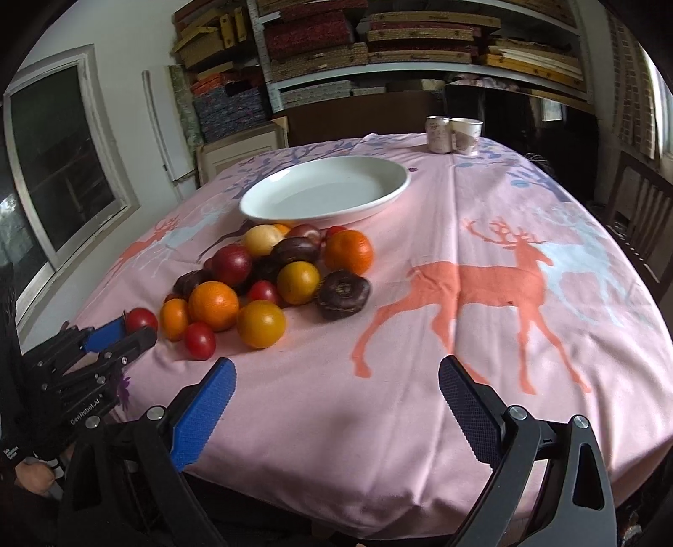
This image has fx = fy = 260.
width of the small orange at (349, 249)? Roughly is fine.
4 cm.
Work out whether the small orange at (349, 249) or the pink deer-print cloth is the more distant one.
The small orange.
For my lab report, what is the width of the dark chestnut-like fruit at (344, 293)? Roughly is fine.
4 cm.
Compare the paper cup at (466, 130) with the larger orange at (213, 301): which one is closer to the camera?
The larger orange.
